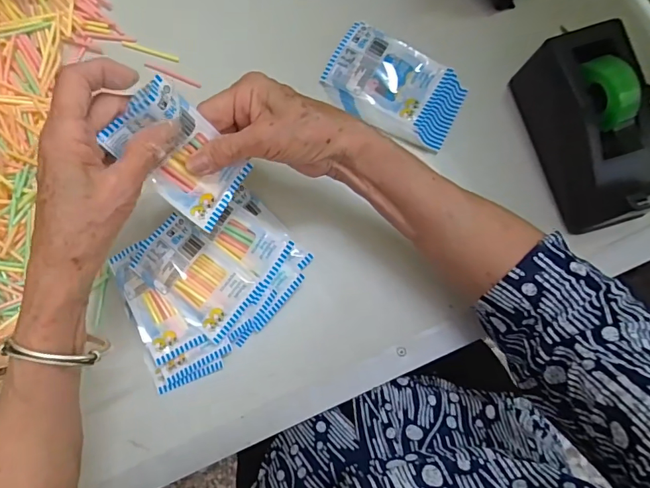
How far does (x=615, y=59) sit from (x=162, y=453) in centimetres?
47.7

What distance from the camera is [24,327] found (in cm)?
23.3

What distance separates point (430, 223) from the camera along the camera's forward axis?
321 mm

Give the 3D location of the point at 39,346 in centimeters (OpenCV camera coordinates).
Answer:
(-16.5, 5.9, 23.8)

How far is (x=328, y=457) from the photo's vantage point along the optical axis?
15.50 inches

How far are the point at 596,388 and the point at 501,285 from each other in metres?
0.08

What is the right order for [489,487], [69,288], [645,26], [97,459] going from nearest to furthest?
[69,288], [489,487], [97,459], [645,26]

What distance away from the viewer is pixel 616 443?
0.26 m

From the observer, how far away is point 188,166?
30.2cm

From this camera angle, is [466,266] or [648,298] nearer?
[466,266]

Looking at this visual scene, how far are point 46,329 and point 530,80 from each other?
0.41m

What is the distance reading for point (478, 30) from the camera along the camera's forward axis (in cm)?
45.1

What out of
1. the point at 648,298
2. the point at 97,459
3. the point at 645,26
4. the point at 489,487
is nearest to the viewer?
the point at 489,487

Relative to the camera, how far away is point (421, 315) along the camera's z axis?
39.5cm

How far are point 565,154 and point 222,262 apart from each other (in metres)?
0.30

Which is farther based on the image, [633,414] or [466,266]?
[466,266]

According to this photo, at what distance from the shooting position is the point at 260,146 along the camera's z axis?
11.68 inches

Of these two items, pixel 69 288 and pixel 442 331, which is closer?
pixel 69 288

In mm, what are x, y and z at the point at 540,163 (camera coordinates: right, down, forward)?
(189, -72, 421)

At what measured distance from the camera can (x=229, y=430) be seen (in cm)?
37.7

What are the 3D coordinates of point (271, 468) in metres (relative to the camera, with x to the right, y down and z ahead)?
(-0.053, 0.218, 0.428)

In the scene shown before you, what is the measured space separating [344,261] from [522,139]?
199mm

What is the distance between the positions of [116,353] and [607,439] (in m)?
0.37
